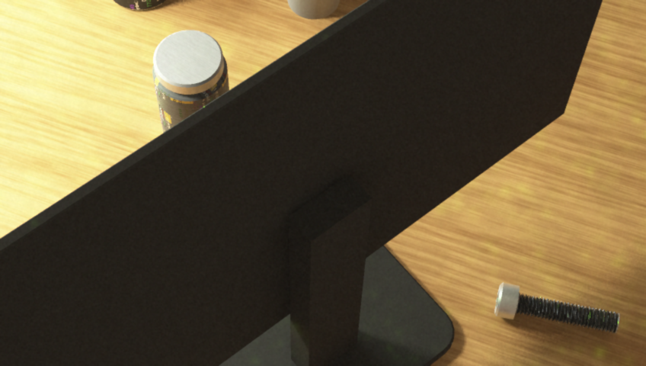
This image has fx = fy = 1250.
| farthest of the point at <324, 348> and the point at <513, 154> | The point at <513, 154> |
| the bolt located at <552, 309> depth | 1121 mm |
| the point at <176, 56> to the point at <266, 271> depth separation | 186 mm |
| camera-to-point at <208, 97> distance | 1112 mm |
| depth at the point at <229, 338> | 972 mm |
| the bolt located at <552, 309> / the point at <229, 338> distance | 315 mm |
